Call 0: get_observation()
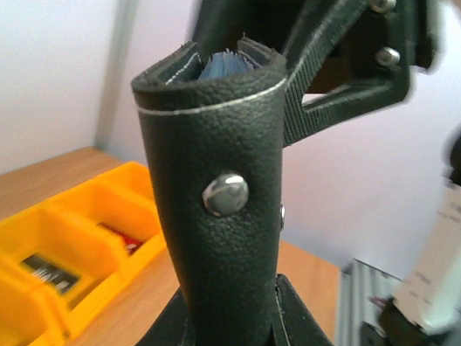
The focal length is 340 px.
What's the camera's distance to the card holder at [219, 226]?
0.051 meters
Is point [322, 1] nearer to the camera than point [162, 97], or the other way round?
point [162, 97]
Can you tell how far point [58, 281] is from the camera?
0.492 meters
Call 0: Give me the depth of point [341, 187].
0.769 meters
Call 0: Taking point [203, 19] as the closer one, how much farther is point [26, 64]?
0.487 meters
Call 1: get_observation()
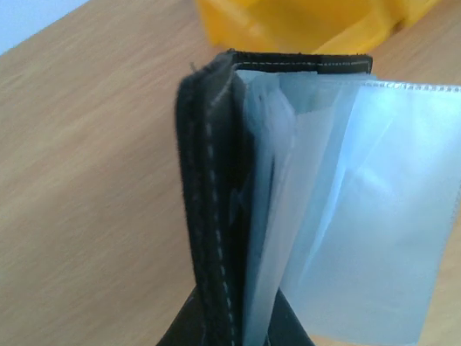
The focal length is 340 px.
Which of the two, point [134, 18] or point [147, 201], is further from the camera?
point [134, 18]
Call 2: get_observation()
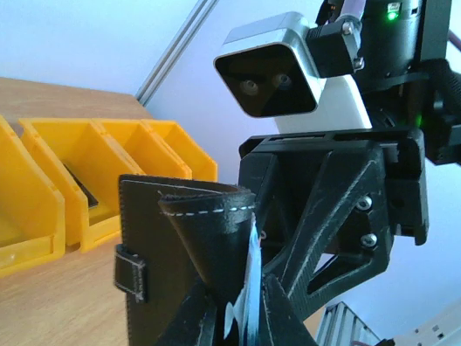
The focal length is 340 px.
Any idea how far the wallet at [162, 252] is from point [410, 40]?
0.187 meters
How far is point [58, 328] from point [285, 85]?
0.339 meters
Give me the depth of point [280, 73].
0.153 meters
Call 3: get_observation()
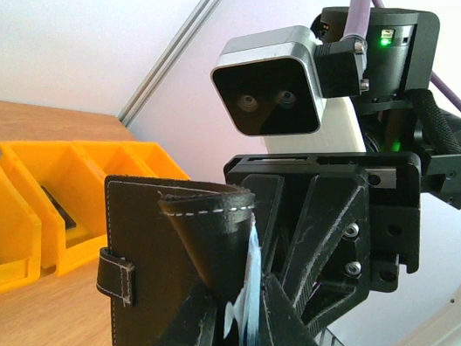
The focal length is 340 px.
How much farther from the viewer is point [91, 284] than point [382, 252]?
0.284 meters
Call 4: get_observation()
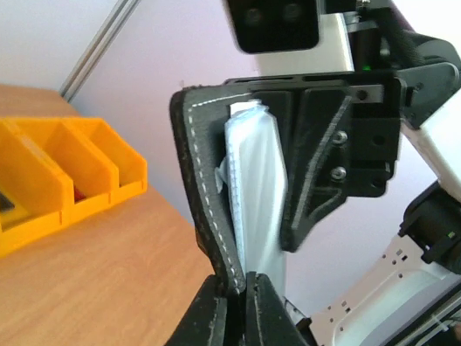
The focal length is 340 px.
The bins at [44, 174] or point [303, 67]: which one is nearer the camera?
point [303, 67]
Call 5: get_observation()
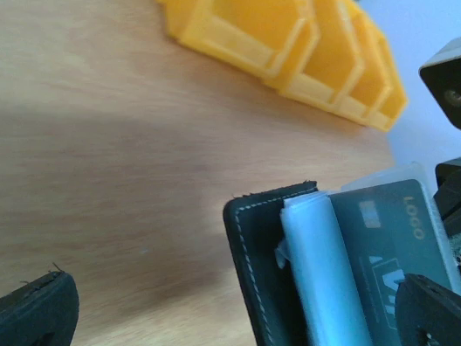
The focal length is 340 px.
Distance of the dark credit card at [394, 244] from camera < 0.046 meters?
no
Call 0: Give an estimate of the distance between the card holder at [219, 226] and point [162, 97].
0.020 meters
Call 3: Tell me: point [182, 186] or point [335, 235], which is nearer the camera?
point [182, 186]
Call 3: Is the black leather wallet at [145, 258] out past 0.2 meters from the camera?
no
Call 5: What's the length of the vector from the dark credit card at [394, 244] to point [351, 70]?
0.358 meters
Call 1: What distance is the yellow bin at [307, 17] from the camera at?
0.380 meters
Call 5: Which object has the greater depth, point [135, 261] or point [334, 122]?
point [334, 122]
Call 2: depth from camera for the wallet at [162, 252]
0.115 meters
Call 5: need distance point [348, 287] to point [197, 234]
0.144 meters
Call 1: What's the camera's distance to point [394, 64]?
0.331 meters
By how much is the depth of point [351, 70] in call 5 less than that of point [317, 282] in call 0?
0.282 meters
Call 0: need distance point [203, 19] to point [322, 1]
0.058 meters
